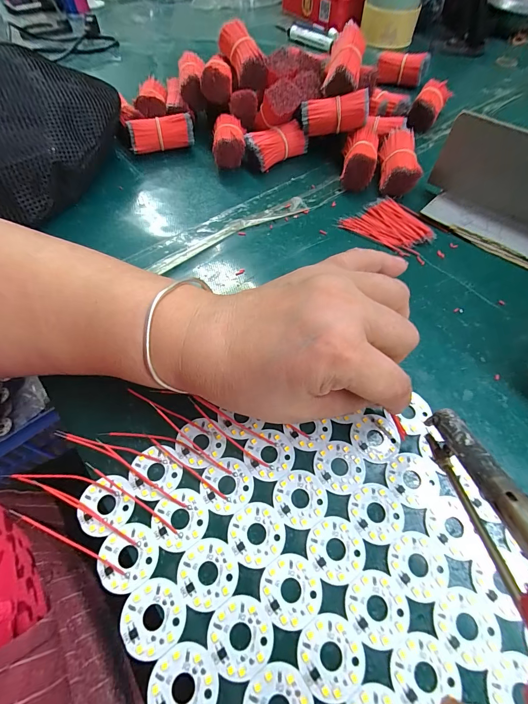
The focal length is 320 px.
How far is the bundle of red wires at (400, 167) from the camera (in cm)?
34.3
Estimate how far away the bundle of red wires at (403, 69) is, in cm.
47.9
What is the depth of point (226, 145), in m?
0.36
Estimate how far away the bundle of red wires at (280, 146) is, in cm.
37.4
